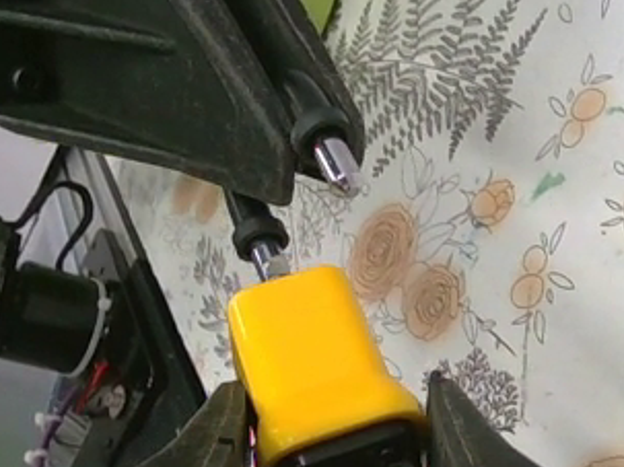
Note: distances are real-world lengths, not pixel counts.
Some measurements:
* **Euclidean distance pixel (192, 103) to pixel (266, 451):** 6.9 cm.
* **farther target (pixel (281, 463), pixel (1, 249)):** Pixel (1, 249).
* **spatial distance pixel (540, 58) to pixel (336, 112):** 15.0 cm.
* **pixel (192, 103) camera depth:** 15.8 cm.
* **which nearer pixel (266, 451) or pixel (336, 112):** Pixel (266, 451).
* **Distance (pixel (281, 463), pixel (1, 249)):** 38.7 cm.
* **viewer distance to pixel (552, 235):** 24.3 cm.
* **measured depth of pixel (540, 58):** 27.5 cm.
